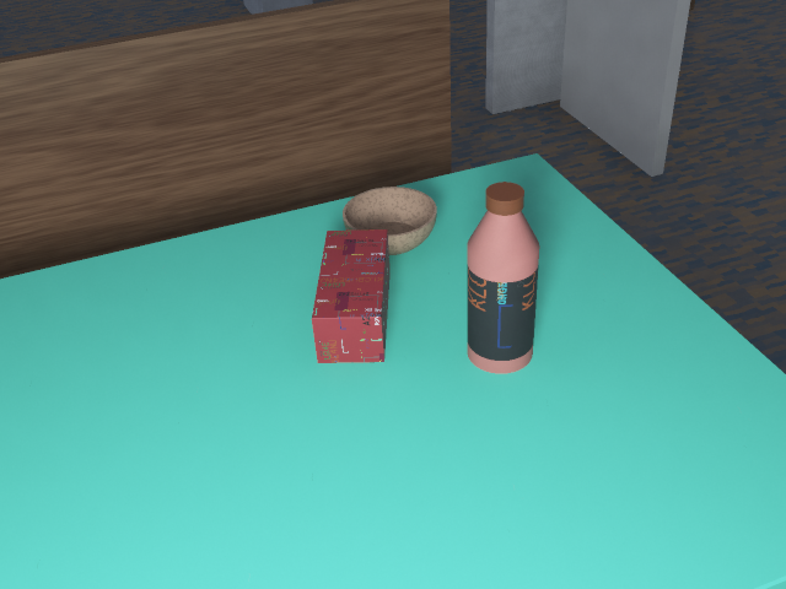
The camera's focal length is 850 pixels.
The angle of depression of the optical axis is 37°.
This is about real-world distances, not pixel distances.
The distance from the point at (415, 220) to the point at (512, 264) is 27.0 cm.
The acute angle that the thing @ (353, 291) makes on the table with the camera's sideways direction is 88°.
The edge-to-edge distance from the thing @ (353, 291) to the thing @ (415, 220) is 0.5 cm.
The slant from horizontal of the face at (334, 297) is 0°.
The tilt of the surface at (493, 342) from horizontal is 90°.
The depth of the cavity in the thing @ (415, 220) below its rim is 3.4 cm.
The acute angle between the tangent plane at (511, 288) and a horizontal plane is 90°.
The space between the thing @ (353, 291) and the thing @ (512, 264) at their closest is 7.4 cm.
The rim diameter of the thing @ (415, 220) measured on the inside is 9.3 cm.
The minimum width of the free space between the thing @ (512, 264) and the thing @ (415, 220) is 13.0 cm.
